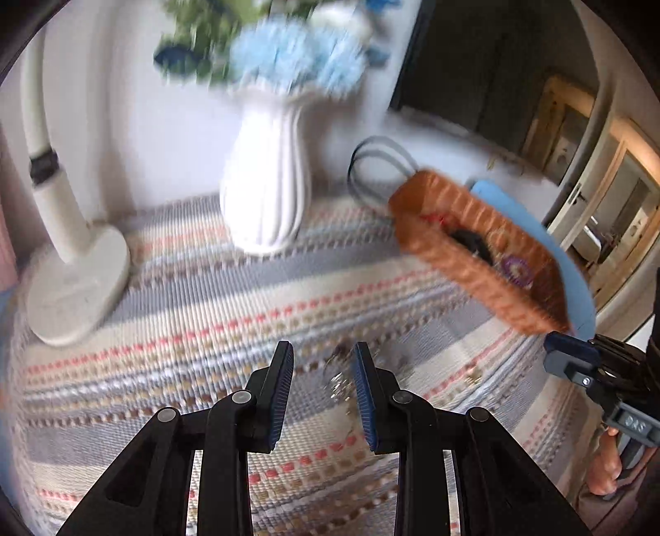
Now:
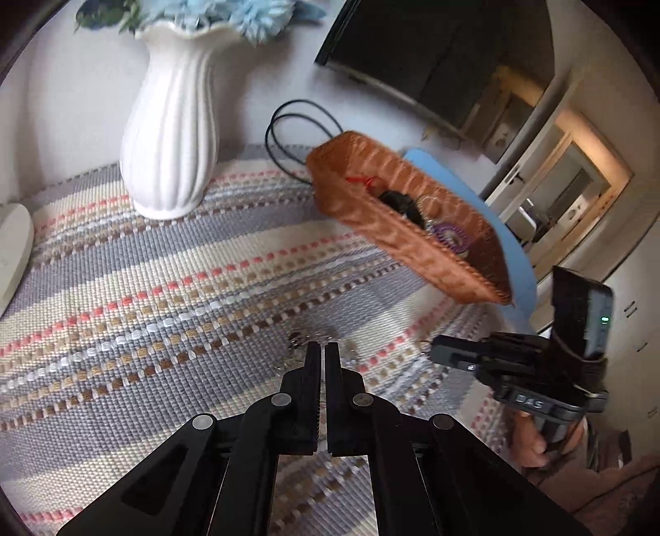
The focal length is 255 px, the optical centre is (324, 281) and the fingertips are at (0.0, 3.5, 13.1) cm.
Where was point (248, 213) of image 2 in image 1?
[338, 250]
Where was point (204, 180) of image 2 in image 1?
[300, 220]
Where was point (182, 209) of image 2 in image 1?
[280, 245]
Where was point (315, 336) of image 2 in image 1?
[396, 363]
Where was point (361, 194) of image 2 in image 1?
[436, 232]
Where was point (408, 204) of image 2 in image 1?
[478, 241]
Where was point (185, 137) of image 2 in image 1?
[288, 187]
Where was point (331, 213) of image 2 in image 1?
[411, 250]
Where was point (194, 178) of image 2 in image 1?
[292, 219]
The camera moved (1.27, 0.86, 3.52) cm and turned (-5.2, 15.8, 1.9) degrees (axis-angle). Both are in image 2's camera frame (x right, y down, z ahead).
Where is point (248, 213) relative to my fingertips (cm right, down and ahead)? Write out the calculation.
Same point in image 1: (338, 250)
Lens distortion: too large to triangulate
Depth by eye ≈ 24.5 cm
Right of the camera ≈ -7.8 cm
Down from the camera ≈ -6.9 cm
From the fingertips = (right, down, depth) - fingertips = (-7.8, -6.9, 24.5) - (0.0, 3.5, 13.1) = (-7.8, -10.4, 11.4) cm
Between the fingers? no
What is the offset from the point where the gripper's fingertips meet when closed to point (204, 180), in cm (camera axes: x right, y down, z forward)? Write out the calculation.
Same point in image 1: (300, 220)
Lens distortion: too large to triangulate
Depth by eye ≈ 19.3 cm
Right of the camera ≈ -10.5 cm
Down from the camera ≈ -8.9 cm
From the fingertips = (right, down, depth) - fingertips = (-10.5, -8.9, 19.3) - (0.0, 3.5, 13.1) = (-10.5, -12.4, 6.2) cm
Between the fingers? no
